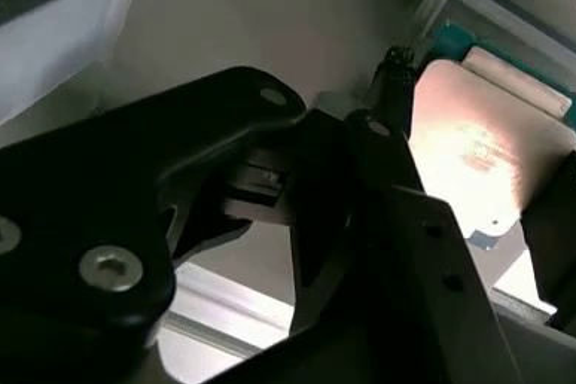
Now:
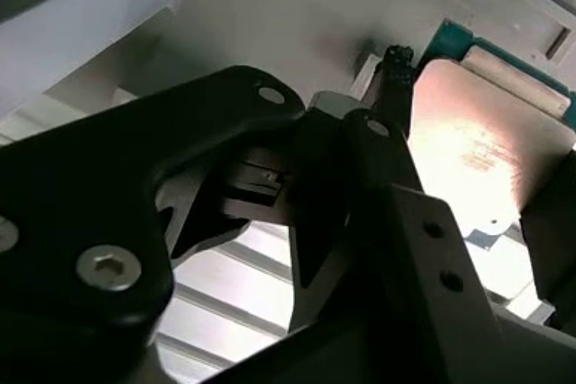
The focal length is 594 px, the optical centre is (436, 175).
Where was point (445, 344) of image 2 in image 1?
on the gripper
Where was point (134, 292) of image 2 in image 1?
on the gripper
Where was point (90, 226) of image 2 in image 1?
on the gripper
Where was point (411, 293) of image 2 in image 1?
on the gripper
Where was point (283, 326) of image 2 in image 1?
out of view
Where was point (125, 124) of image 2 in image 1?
on the gripper
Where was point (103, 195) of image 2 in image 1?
on the gripper
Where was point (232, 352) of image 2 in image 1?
out of view
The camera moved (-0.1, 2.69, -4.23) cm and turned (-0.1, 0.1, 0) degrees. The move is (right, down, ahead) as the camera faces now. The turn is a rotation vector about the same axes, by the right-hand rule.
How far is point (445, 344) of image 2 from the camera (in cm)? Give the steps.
In image 1: it moves with the camera, so can't triangulate
Estimated depth ~ 6.8 cm
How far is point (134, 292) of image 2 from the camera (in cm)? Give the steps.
In image 1: it moves with the camera, so can't triangulate
Estimated depth ~ 6.3 cm
